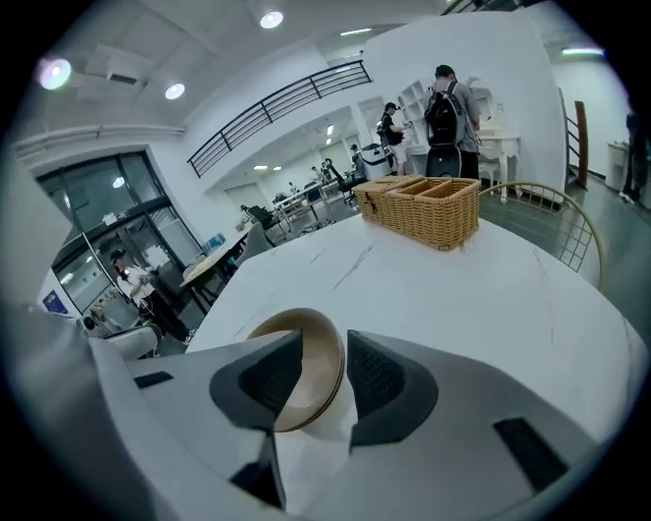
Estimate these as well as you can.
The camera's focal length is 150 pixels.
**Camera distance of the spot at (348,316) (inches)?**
8.1 inches.

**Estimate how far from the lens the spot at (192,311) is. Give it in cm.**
255.2 centimeters.

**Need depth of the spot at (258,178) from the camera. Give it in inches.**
234.8 inches.

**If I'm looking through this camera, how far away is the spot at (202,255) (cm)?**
383.3 centimeters.

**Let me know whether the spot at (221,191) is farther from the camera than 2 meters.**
Yes.

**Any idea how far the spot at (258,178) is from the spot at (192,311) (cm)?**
572.4 centimeters.

